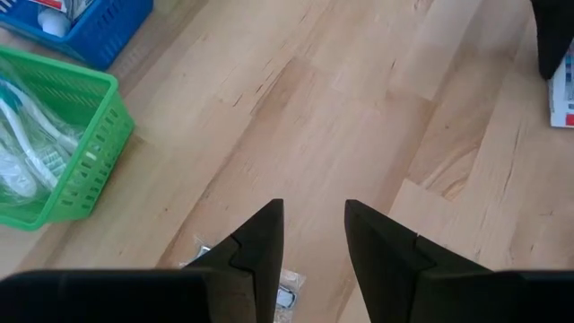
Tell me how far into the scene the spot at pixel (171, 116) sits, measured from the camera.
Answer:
approx. 25.8 centimeters
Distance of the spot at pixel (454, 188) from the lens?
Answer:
approx. 23.8 centimeters
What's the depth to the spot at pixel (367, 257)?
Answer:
approx. 8.3 centimeters
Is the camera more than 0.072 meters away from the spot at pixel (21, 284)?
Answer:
no
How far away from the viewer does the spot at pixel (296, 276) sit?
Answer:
approx. 21.8 centimeters
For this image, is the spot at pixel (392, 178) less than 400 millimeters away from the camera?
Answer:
yes
